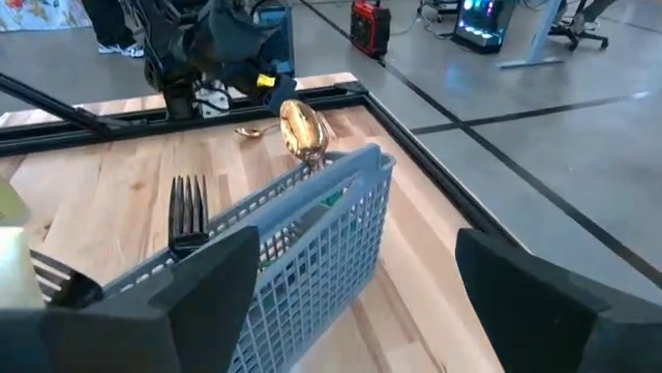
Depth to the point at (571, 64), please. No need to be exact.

299 centimetres.

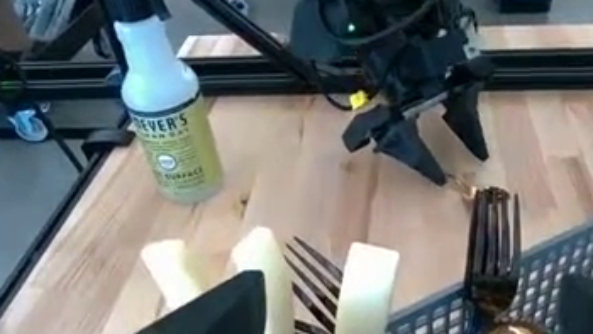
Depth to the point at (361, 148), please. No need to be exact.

61 centimetres.

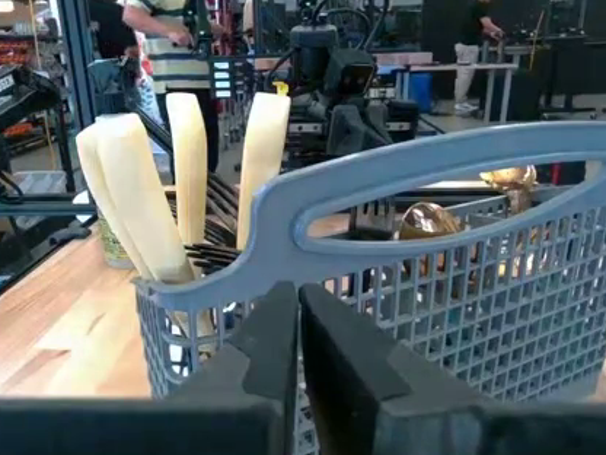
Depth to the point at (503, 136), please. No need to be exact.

23 centimetres.

